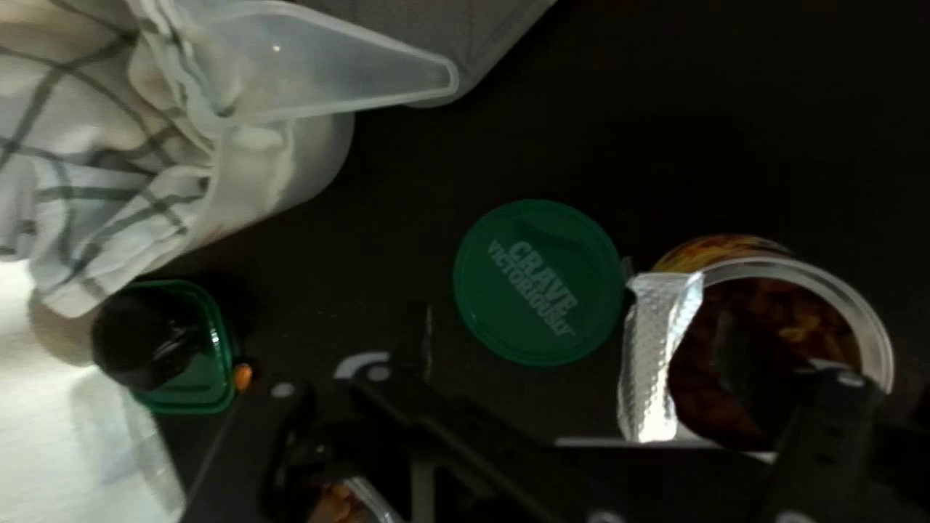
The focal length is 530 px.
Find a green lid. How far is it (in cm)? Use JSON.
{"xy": [538, 283], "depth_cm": 27.2}
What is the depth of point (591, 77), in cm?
25.1
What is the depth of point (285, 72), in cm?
17.8
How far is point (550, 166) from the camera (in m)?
0.265
